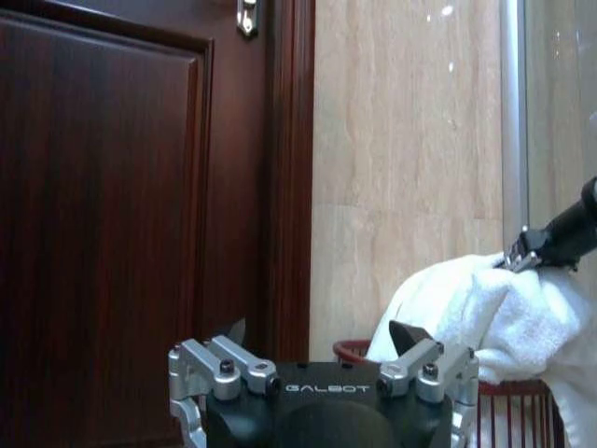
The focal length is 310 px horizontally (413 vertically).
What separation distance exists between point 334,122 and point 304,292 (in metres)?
0.257

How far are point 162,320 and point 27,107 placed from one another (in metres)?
0.369

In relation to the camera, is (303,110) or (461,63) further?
(461,63)

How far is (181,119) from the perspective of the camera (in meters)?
0.610

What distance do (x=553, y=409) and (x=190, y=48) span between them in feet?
2.511

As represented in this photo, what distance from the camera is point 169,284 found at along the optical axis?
0.588 metres

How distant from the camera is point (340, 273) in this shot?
1.917 ft

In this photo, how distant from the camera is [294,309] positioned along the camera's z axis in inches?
20.92

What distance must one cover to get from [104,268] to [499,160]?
0.874 metres

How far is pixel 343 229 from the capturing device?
59.3 centimetres

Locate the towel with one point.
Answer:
[466, 308]

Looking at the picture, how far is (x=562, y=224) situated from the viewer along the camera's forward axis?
36.0cm

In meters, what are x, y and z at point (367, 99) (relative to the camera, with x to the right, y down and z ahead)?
(0.129, -0.192, 0.629)

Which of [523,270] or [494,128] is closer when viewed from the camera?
[523,270]

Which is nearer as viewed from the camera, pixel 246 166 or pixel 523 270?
pixel 523 270

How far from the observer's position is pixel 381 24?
652mm

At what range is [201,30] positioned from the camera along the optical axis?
2.072 feet

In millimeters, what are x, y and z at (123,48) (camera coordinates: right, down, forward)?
(-352, -255, 586)
